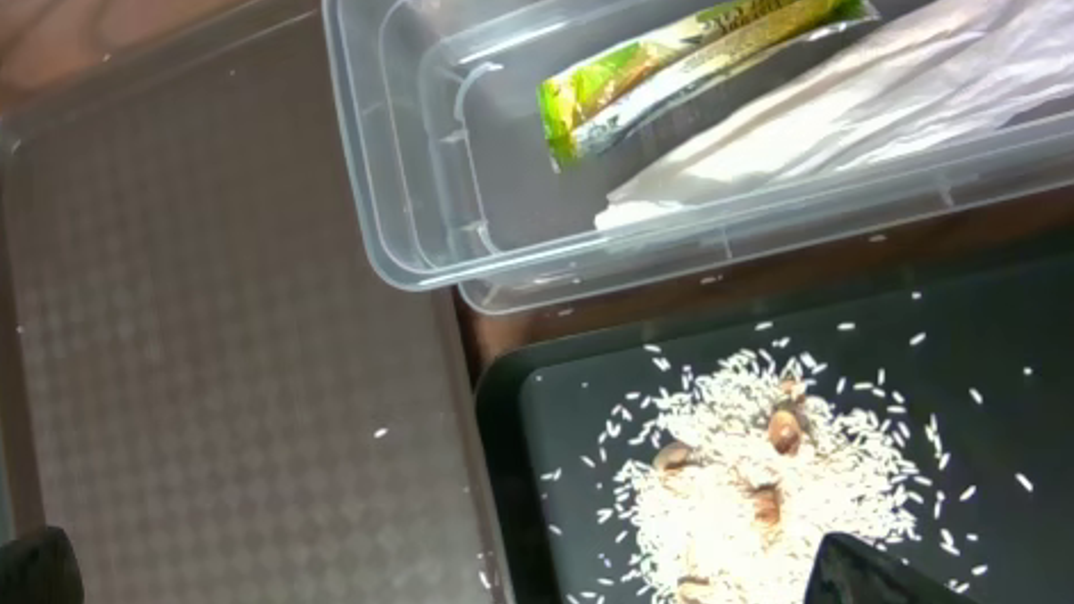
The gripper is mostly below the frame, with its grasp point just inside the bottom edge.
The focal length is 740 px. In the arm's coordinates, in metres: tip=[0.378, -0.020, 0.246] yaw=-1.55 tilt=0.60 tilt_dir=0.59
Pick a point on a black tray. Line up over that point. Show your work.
Black tray: at (1040, 317)
Going straight down, the gripper lands at: (628, 441)
Error right in the image ≈ 0.154 m
Error up in the image ≈ 0.052 m
Image right, in the arm's axes = (cos(yaw), sin(yaw)) = (cos(-1.55), sin(-1.55)) = (0.021, -1.000)
Image up, in the arm's axes = (-sin(yaw), cos(yaw)) = (1.000, 0.021)
Move = error right × image right + error up × image up = 0.154 × (0.021, -1.000) + 0.052 × (1.000, 0.021) = (0.055, -0.153) m
Goal = tip + move = (0.378, -0.020) + (0.055, -0.153) = (0.433, -0.173) m
Length of the move = √(0.055² + (-0.153)²) = 0.163 m
Already lined up (within 0.02 m)? 0.163 ≥ 0.02, so no
